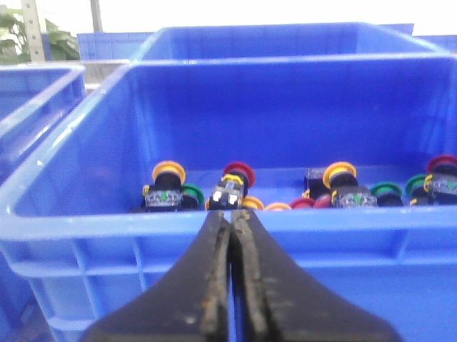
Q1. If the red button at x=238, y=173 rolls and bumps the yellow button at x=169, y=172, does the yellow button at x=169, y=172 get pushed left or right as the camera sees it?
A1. Left.

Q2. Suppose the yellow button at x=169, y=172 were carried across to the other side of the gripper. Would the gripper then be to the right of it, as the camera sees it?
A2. No.

